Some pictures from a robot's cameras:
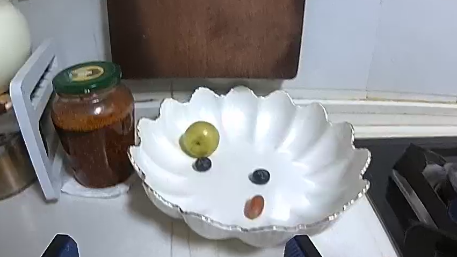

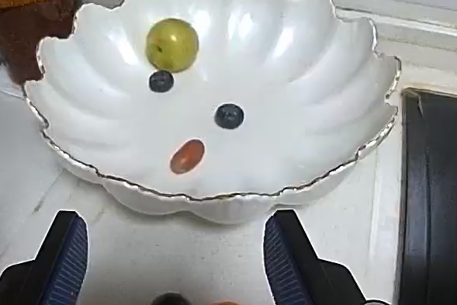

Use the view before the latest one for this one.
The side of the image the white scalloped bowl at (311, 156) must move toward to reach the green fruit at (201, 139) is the left.
